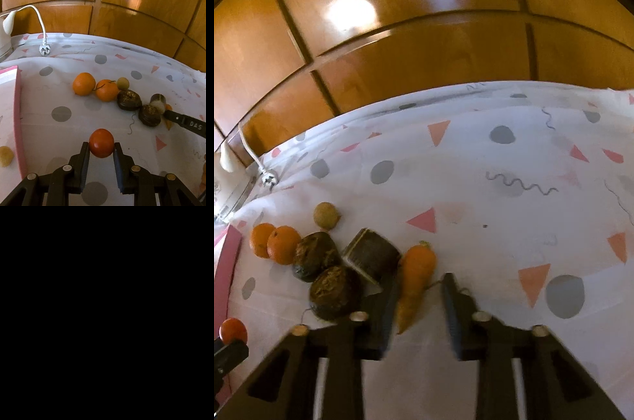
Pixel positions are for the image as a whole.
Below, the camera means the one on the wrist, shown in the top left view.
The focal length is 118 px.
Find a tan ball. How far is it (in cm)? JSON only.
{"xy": [3, 156], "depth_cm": 9.3}
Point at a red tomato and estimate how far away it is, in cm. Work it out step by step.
Location: (101, 143)
Opposite edges: (101, 128), (101, 158)
Span in the image = 158 - 128 = 30 px
True span: about 3.0 cm
Distance = focal length * true span / span in the image = 118 * 3.0 / 30 = 11.8 cm
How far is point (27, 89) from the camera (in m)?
0.183
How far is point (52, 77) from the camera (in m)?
0.210
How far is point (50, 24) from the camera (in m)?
0.296
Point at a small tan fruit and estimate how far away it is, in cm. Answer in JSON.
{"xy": [122, 82], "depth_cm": 22.5}
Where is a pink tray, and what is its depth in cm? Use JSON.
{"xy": [17, 114], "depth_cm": 13.1}
